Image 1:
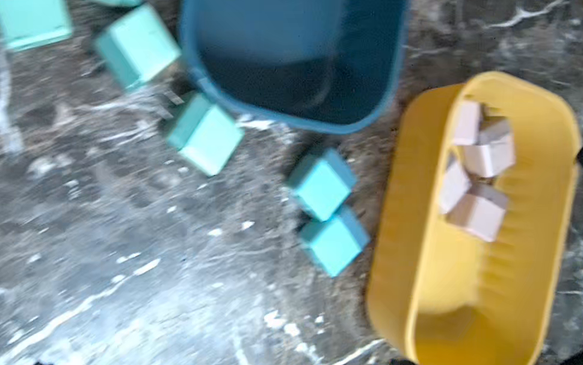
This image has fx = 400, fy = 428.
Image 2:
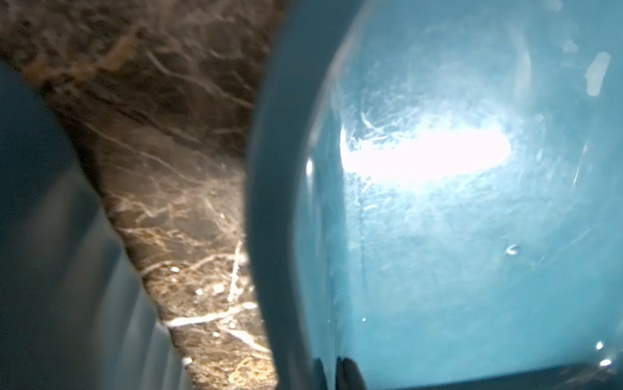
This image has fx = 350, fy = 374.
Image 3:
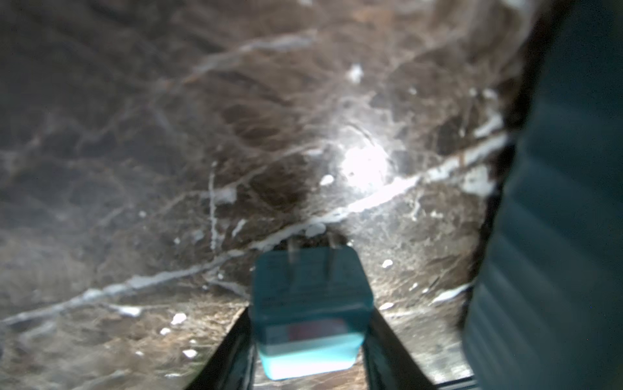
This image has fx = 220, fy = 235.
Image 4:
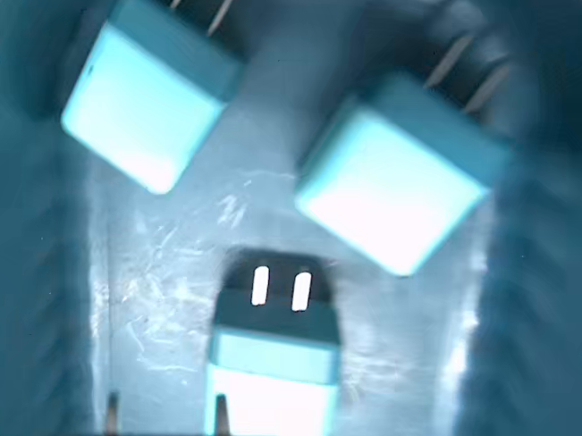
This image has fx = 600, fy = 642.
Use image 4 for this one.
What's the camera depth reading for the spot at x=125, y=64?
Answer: approximately 15.8 centimeters
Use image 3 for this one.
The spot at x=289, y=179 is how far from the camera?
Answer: approximately 7.2 centimeters
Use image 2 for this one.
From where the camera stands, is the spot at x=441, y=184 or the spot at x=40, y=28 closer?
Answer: the spot at x=40, y=28
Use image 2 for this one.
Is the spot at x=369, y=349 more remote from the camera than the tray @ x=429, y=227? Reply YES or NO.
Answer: YES
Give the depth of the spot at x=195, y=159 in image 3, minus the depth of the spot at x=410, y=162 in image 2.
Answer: -4.3 centimeters
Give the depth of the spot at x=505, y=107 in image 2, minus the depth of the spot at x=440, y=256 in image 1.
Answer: -34.7 centimeters
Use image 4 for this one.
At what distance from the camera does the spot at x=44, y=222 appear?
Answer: approximately 18.1 centimeters
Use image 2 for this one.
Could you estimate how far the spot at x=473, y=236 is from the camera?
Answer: approximately 12.4 centimeters
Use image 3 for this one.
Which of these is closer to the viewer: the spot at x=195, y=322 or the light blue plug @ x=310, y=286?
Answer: the light blue plug @ x=310, y=286
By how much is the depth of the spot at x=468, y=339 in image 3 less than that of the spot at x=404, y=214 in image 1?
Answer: 24.5 centimeters
